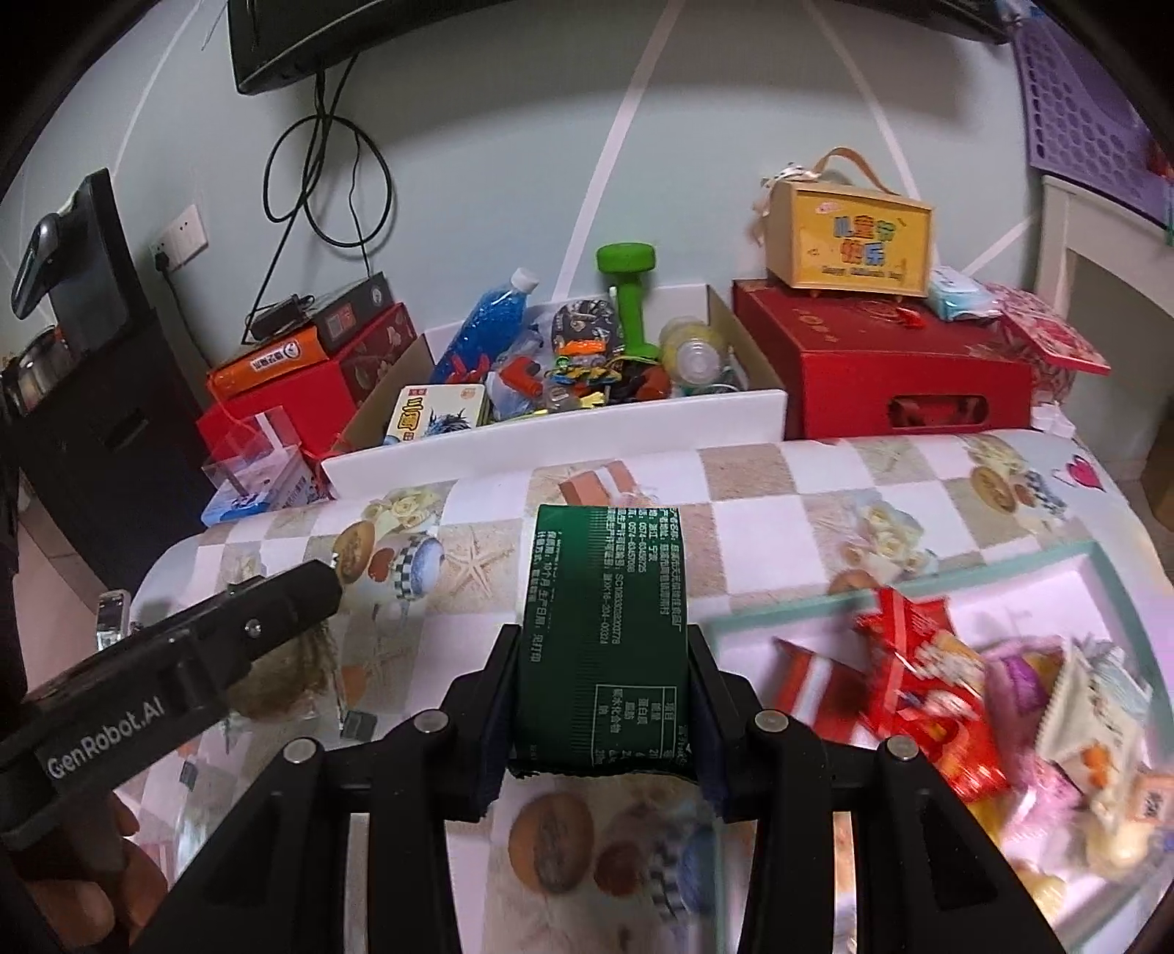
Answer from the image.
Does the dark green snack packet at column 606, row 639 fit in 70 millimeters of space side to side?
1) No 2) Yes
2) Yes

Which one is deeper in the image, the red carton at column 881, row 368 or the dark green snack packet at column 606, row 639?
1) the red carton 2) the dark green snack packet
1) the red carton

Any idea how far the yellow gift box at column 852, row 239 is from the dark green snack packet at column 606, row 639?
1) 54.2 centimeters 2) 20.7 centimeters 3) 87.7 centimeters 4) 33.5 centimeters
1) 54.2 centimeters

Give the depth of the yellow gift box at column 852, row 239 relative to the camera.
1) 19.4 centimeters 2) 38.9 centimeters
2) 38.9 centimeters

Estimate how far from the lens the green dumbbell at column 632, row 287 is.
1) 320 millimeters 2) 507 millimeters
2) 507 millimeters

